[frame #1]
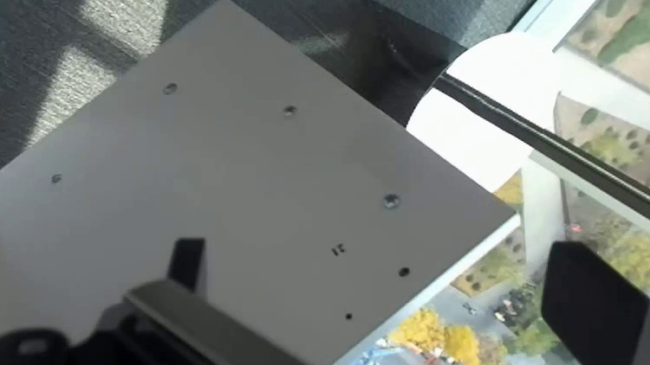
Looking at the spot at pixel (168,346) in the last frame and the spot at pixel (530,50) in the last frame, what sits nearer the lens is the spot at pixel (168,346) in the last frame.
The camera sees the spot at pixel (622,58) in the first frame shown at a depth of 2.23 meters.
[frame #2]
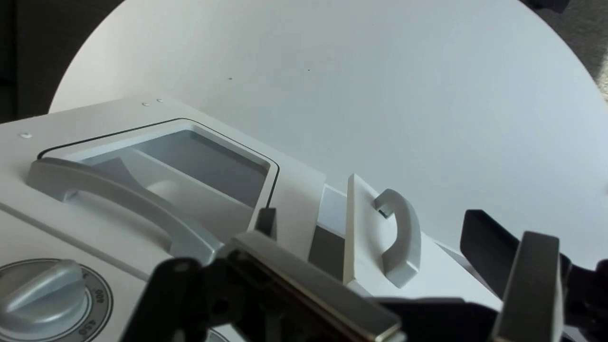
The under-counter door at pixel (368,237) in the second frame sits 0.24 meters from the camera.
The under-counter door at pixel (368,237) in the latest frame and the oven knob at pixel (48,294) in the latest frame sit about 0.18 meters from each other.
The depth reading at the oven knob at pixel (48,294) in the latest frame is 0.15 meters.
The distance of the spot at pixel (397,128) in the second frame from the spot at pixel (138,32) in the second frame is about 0.39 meters.
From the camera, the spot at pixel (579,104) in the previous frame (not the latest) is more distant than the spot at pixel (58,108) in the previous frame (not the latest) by 1.07 meters.
